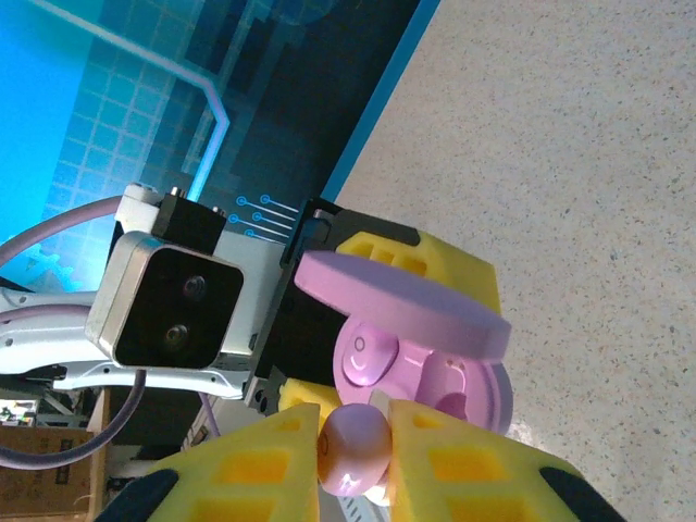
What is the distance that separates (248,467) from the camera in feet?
0.234

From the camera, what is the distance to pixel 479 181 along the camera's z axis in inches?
19.54

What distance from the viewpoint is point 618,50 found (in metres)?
0.397

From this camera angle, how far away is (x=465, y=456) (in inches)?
2.77

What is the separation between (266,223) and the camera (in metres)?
0.805

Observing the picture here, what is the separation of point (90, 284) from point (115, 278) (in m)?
0.698

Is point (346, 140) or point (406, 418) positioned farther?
point (346, 140)

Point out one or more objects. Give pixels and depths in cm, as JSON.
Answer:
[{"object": "case", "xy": [435, 381], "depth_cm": 11.7}]

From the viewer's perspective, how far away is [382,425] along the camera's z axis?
8.6 cm

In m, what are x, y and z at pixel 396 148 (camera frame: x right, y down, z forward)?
(0.071, -0.176, 0.642)

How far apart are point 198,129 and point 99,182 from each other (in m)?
0.173

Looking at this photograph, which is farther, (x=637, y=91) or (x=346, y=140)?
(x=346, y=140)

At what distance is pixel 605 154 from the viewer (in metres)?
0.383

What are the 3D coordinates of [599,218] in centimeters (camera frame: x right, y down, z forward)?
(22.1, -4.2, 37.3)

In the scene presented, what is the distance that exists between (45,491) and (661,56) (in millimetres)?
2278

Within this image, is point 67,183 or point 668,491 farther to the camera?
point 67,183

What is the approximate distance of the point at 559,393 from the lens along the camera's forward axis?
36.2 cm

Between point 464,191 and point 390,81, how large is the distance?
305mm
